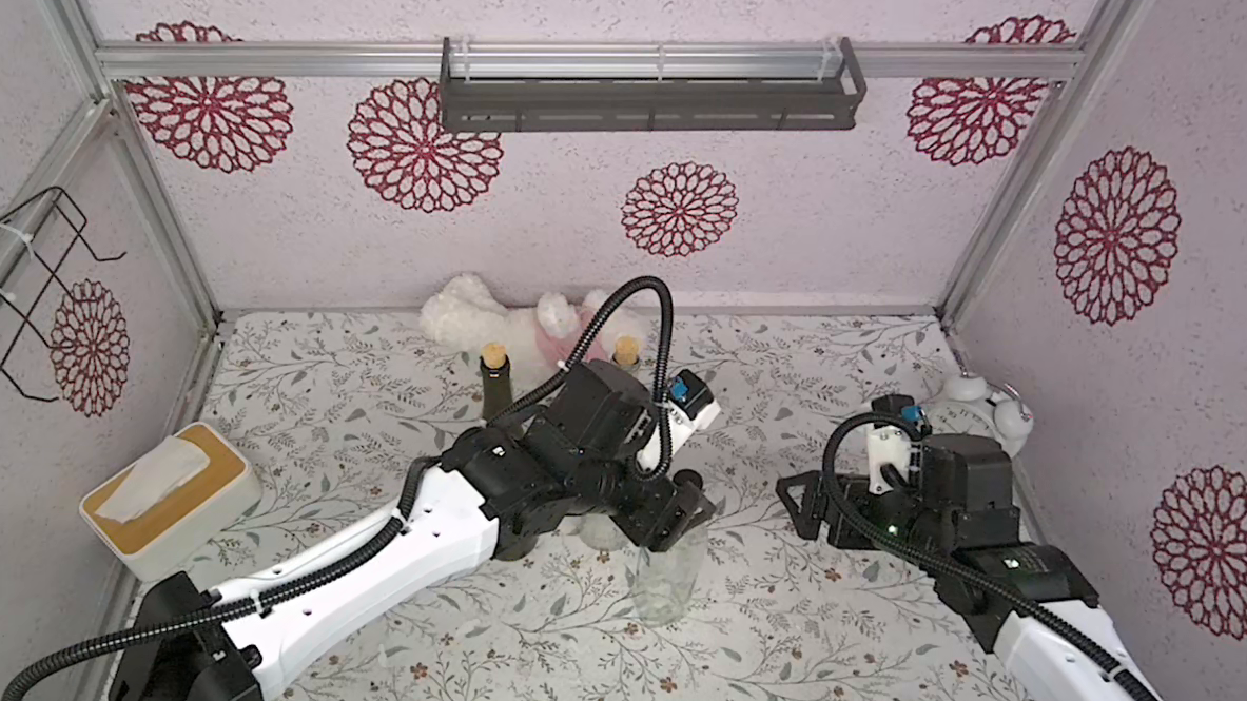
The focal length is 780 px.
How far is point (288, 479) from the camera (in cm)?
104.6
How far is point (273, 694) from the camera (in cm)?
45.5
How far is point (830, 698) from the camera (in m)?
0.86
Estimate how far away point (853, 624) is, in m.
0.92
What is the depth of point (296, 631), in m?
0.45
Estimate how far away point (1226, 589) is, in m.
0.79
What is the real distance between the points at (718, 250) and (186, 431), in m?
0.80
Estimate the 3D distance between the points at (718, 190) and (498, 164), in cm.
31.7
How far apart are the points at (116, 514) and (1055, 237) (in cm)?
124.6
